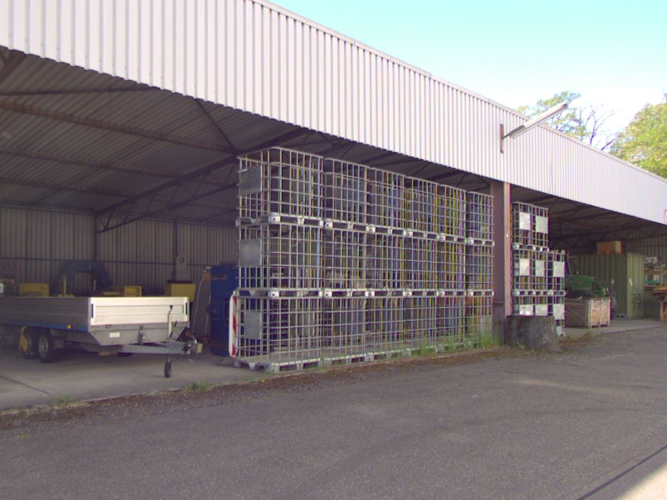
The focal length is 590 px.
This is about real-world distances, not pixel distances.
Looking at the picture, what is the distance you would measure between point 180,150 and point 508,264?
8974 mm

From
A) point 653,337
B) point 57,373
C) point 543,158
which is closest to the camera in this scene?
point 57,373

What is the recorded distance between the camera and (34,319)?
9.50 meters

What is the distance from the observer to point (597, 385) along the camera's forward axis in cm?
926

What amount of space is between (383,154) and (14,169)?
1078cm

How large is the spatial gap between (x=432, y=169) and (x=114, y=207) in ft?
37.0

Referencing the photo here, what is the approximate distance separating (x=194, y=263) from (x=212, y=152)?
959 cm

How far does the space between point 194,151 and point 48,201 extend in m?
7.40

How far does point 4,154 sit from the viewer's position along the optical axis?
576 inches

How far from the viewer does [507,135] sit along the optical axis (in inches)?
602

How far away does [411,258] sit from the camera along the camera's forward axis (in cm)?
1204

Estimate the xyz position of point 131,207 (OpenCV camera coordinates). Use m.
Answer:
(-7.87, -1.63, 22.14)

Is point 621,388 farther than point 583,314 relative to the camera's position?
No

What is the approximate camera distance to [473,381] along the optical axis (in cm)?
922

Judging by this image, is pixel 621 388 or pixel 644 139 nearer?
pixel 621 388

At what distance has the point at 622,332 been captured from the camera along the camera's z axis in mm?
19593

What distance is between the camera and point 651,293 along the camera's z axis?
30.3m

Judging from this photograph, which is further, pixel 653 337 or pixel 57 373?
pixel 653 337

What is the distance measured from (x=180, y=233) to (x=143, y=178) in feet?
21.7

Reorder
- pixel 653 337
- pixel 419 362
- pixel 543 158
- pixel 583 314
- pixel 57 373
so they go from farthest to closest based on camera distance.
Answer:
1. pixel 583 314
2. pixel 653 337
3. pixel 543 158
4. pixel 419 362
5. pixel 57 373

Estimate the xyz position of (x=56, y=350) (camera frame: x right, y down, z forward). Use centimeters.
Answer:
(-464, 163, 924)

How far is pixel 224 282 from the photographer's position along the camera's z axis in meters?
11.1

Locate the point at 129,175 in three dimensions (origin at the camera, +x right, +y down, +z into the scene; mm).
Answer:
(-6393, -2275, 17859)
